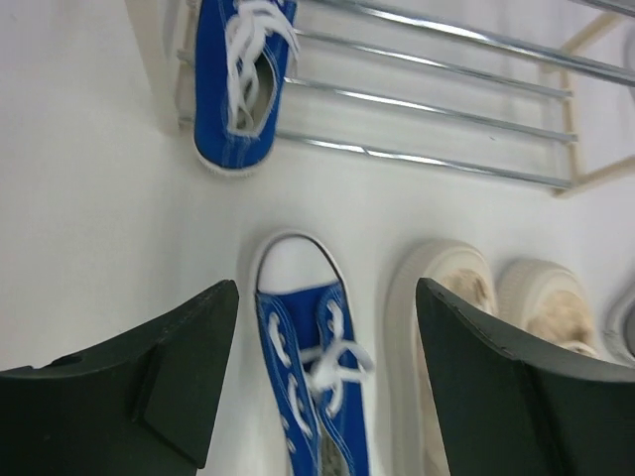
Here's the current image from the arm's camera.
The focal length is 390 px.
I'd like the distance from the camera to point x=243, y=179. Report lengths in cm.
Point x=243, y=179 sits about 37 centimetres away.
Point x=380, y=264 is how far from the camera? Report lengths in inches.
I'd say 15 inches.
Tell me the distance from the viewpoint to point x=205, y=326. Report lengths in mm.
Somewhere near 112 millimetres.
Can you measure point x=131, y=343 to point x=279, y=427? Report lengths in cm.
Around 28 centimetres.
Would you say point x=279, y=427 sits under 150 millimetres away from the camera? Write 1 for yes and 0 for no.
0
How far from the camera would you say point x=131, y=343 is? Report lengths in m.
The depth is 0.09 metres.
